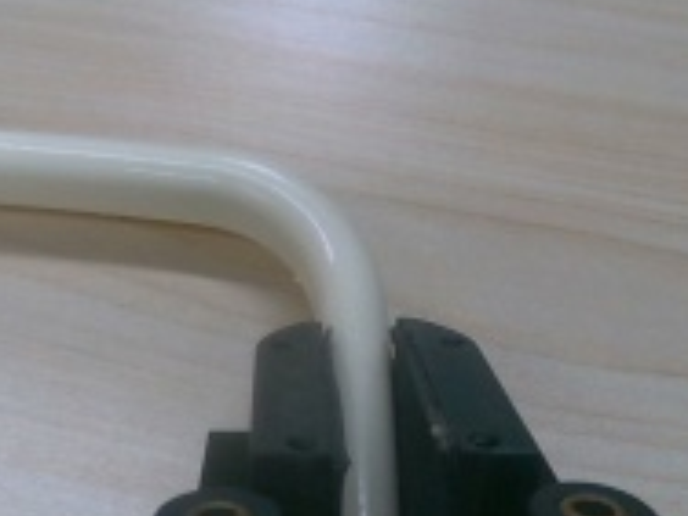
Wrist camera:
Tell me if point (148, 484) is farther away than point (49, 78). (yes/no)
no
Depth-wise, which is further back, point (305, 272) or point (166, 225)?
It's point (166, 225).
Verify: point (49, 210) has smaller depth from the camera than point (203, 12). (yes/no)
yes
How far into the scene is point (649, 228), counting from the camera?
14.5 cm from the camera.
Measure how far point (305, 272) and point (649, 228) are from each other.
It's about 7.0 cm.
